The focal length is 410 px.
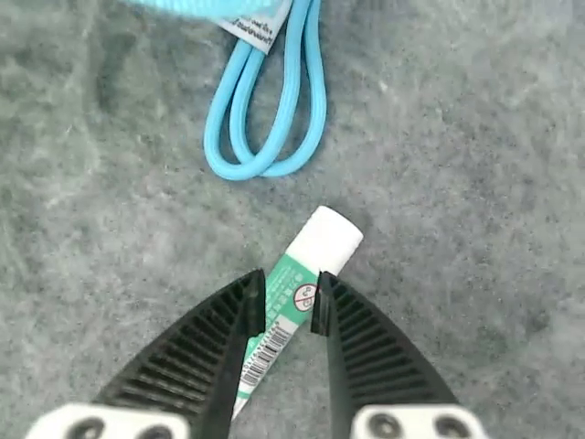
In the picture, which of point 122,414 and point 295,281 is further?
point 295,281

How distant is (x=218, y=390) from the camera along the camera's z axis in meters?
0.087

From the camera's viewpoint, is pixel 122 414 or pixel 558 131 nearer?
pixel 122 414

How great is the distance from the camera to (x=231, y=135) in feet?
0.503

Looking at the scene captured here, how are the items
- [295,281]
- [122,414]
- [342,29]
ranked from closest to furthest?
[122,414] → [295,281] → [342,29]

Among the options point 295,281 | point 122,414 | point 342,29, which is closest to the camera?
point 122,414

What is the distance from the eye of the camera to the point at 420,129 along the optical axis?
0.165 metres

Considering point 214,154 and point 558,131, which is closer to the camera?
point 214,154

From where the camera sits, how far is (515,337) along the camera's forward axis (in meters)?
0.162

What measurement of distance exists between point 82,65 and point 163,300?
0.091 metres

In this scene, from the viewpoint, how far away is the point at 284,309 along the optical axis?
136mm

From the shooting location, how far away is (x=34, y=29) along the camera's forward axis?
15.0 centimetres

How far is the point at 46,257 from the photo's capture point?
146 millimetres

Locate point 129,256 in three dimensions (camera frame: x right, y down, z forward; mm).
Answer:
(-62, 13, 150)

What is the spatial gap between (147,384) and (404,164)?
4.76 inches

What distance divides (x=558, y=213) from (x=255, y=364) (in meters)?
0.133

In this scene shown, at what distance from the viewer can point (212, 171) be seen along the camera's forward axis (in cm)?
15.6

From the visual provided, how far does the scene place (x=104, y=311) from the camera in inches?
5.82

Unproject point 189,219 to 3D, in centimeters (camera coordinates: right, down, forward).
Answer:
(-4.2, 0.0, 15.3)

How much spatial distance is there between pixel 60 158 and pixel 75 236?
0.028 m

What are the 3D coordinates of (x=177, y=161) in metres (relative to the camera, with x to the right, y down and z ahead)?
(-0.046, -0.022, 0.154)

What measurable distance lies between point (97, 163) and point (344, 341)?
110 mm

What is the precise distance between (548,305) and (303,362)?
10.0 centimetres
